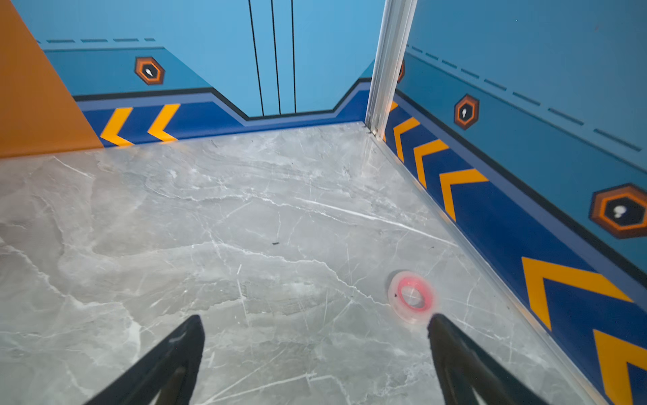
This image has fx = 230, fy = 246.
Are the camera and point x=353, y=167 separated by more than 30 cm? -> Yes.
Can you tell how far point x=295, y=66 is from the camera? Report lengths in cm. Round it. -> 45 cm.
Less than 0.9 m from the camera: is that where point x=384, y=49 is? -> Yes.
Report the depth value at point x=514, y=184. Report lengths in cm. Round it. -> 28 cm.
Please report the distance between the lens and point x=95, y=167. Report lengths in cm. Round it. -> 39 cm.
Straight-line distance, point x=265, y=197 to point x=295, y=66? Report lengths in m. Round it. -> 0.27 m.
